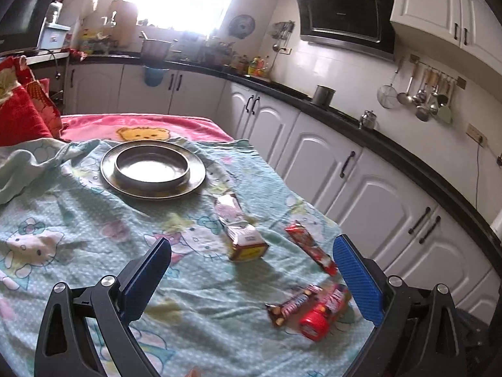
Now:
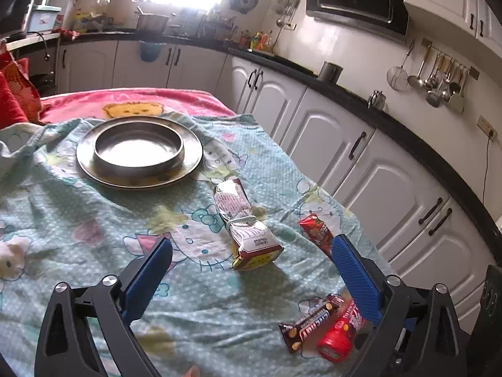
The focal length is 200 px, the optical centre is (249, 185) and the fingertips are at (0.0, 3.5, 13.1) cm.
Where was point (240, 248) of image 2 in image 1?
[234, 242]
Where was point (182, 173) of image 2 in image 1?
[189, 189]
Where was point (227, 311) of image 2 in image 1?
[224, 291]
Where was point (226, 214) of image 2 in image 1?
[224, 220]
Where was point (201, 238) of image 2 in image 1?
[205, 238]
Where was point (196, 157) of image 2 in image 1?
[200, 177]
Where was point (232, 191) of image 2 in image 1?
[229, 203]
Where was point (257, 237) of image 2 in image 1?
[248, 235]
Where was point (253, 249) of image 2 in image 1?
[245, 243]
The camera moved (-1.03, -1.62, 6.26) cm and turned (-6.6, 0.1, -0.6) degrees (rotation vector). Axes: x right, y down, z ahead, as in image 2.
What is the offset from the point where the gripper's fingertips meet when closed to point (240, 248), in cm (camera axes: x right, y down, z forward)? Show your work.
Match in image 1: (234, 242)
Lens distortion: small
Corrected for the turn = (234, 242) rotated by (6.6, -0.1, 0.6) degrees = (234, 218)
Shift in y = 218 - 248 = -30 px
Pixels from centre = 218 - 185 = 33 px
Depth = (focal length * move down - pixels from centre * move ahead) / shift = (200 * (-1.62) - 33 * 6.26) / (-30) = (-324 - 206.58) / (-30) = -530.58 / (-30) = 17.7 cm
Right of the camera: about -0.9 cm
Down from the camera: about 5.7 cm
From the fingertips = (right, down, depth) - fingertips = (-0.9, 5.7, 17.7) - (0.0, 3.5, 13.1) = (-0.9, 2.2, 4.6) cm
Between the fingers? no
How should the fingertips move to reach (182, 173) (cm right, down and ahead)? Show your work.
Match in image 1: (189, 189)
Lens distortion: small
Corrected for the turn = (189, 189) rotated by (6.6, -0.1, 0.6) degrees = (188, 165)
Shift in y = 165 - 173 = -8 px, too small to triangulate
Depth: about 24.9 cm
Right of the camera: about -8.6 cm
Down from the camera: about -1.6 cm
From the fingertips = (right, down, depth) - fingertips = (-8.6, -1.6, 24.9) - (0.0, 3.5, 13.1) = (-8.6, -5.1, 11.8) cm
Between the fingers? no
